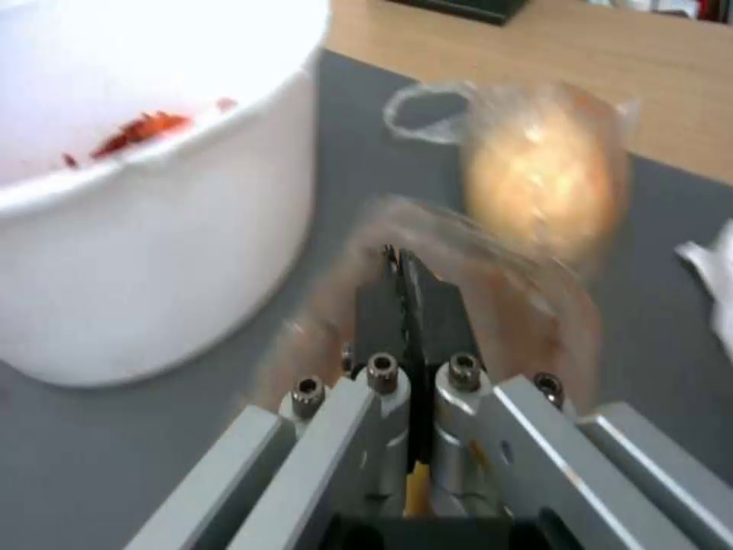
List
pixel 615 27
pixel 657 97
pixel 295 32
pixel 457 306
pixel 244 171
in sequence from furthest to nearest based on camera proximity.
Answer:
pixel 615 27, pixel 657 97, pixel 295 32, pixel 244 171, pixel 457 306

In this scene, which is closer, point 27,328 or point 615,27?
point 27,328

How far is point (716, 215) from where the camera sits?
0.752ft

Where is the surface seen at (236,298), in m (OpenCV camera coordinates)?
(-0.066, 0.010, 0.184)

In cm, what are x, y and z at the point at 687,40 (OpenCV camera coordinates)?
(33.0, -18.0, 38.5)

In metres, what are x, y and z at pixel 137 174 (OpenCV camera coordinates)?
(-0.074, -0.024, 0.119)

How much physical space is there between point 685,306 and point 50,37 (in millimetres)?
403

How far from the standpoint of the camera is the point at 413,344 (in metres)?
0.104

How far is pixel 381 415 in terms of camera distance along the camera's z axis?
0.085 metres

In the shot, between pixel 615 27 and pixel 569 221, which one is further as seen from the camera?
pixel 615 27

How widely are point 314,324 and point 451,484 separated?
120mm

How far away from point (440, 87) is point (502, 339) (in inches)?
9.03

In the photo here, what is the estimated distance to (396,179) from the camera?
27.1 cm

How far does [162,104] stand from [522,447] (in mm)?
310

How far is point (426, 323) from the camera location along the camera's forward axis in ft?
0.344

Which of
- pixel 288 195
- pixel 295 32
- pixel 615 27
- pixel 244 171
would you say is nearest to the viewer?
pixel 244 171

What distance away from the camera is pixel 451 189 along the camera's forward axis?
259 mm

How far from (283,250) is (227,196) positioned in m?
0.056

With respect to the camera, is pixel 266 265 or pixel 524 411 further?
pixel 266 265

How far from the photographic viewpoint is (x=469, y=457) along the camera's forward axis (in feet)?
0.292

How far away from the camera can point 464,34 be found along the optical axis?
0.431 meters

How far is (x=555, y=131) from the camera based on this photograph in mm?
194

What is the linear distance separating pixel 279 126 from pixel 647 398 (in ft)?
0.613
